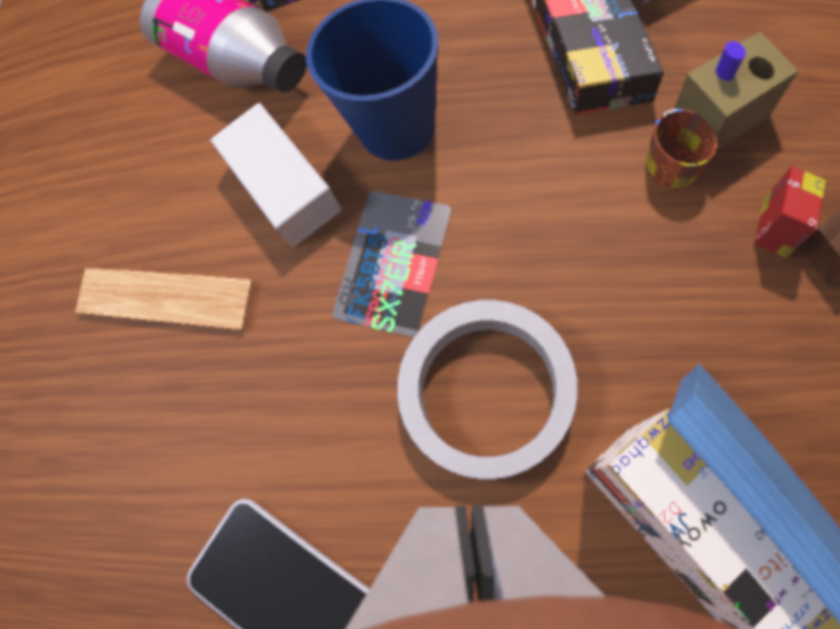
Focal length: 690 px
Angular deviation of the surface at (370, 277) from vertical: 90 deg
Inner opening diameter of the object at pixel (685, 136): 4 centimetres
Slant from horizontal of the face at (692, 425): 23 deg
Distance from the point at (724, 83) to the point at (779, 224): 9 centimetres
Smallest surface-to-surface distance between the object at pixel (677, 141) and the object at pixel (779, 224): 4 centimetres
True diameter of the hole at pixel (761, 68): 2 centimetres
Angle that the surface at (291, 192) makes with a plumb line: 90 deg
